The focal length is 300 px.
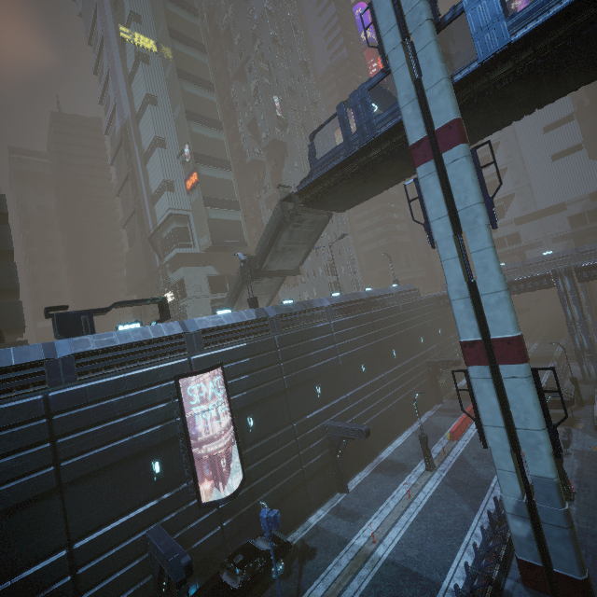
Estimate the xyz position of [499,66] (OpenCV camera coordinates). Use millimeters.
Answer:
(8150, -9398, 12102)

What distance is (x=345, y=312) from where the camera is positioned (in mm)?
27219

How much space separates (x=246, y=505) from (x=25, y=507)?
10000mm

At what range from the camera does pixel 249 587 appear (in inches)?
533

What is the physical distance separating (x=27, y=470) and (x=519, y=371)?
19.1m

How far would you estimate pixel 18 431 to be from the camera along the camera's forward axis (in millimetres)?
11273

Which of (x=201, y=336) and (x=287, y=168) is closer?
(x=201, y=336)

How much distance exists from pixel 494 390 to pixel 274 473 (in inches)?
519

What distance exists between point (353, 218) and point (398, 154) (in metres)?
59.6

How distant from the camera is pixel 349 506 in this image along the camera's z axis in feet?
64.2

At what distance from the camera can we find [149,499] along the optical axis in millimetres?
14000

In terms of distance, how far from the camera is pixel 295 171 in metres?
49.5

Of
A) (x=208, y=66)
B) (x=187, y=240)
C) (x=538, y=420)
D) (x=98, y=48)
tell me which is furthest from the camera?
(x=98, y=48)

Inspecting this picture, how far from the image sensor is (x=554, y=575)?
11.4m

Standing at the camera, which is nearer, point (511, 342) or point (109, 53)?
point (511, 342)

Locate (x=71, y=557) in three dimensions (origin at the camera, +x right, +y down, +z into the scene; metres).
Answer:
(-9.02, 10.28, 11.85)

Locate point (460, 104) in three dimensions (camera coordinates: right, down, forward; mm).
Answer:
(7184, -8633, 13250)

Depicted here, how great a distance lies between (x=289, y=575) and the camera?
15.3 m

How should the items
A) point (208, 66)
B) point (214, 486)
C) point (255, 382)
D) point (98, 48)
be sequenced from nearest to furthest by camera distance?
point (214, 486), point (255, 382), point (208, 66), point (98, 48)

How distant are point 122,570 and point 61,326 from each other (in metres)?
11.3

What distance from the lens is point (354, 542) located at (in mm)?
16516

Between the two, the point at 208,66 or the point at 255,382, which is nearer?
the point at 255,382

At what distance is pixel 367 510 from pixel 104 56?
71.6 metres
